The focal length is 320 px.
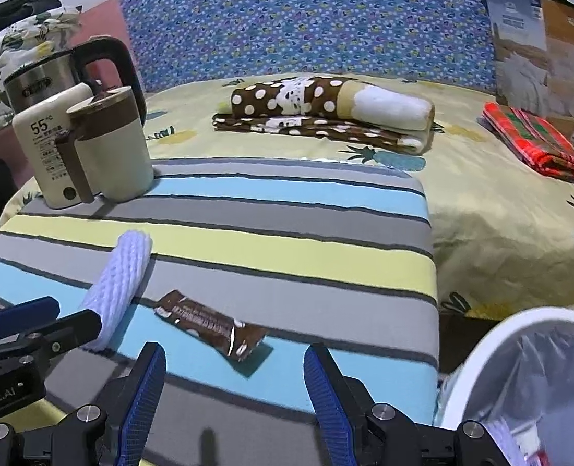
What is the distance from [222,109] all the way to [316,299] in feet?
2.134

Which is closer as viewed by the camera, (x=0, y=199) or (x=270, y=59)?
(x=0, y=199)

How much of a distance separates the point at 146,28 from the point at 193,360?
1583mm

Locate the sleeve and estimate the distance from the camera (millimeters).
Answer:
[122, 280], 215 millimeters

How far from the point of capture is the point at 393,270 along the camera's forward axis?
0.781 ft

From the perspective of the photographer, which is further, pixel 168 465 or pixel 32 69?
pixel 32 69

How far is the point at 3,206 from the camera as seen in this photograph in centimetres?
82.2

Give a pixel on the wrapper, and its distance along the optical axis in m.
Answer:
[211,325], 0.192 m

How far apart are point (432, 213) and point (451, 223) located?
0.113ft

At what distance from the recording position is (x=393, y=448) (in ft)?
0.199

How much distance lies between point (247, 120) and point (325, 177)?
1.462ft

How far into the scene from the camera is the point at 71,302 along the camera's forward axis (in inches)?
8.88

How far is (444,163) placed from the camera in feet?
1.827

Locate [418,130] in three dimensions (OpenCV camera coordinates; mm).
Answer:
(273, -212, 597)

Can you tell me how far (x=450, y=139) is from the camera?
662 mm

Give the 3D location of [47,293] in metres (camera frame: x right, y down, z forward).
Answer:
(-0.223, 0.052, 0.236)

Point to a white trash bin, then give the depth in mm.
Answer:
(474, 358), 163 mm

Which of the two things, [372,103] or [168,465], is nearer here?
[168,465]

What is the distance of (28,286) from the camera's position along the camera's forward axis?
9.62 inches

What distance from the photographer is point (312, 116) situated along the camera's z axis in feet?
2.266
